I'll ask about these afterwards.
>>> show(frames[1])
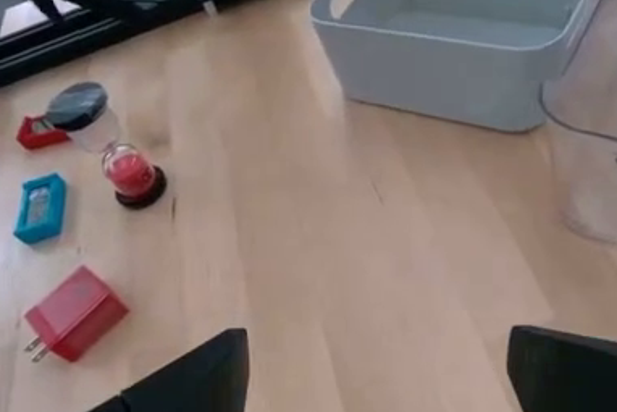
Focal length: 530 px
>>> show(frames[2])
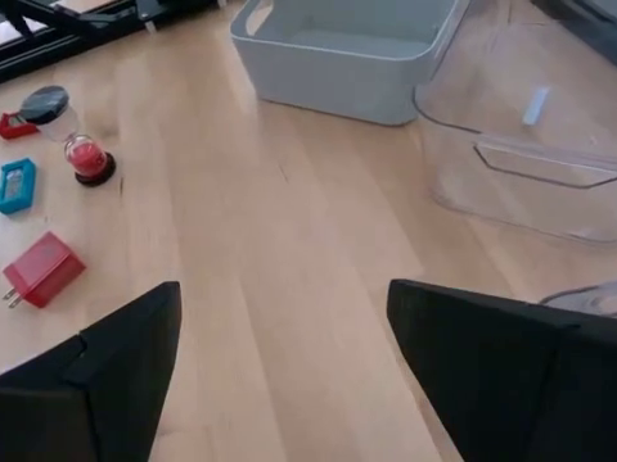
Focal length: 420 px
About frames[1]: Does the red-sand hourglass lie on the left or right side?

Left.

